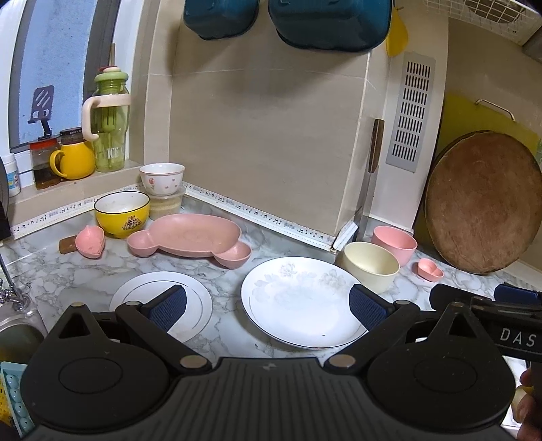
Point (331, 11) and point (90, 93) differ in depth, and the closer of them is point (331, 11).
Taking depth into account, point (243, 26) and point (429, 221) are 60.5 cm apart.
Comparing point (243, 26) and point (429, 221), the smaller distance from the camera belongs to point (243, 26).
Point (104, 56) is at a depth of 42.7 cm.
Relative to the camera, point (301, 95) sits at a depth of 39.4 cm.
